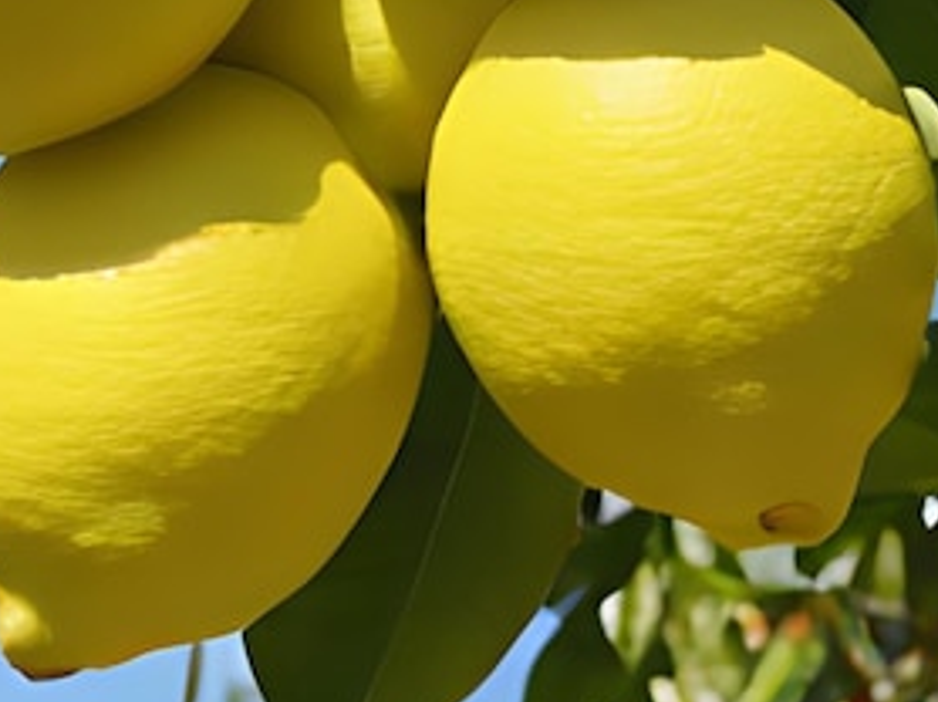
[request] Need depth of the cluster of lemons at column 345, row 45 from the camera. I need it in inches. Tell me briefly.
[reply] Roughly 21 inches from the viewpoint.
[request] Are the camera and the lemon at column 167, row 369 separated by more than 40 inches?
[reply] No.
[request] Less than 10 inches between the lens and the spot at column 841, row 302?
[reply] No.
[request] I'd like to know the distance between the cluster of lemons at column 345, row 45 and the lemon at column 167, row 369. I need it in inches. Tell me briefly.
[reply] The distance is about 2 inches.
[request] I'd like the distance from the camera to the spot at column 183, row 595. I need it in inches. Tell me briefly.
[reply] About 20 inches from the camera.
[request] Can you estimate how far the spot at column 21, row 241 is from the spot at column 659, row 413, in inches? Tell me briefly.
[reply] They're about 3 inches apart.
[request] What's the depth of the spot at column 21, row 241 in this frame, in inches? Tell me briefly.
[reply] It's 21 inches away.
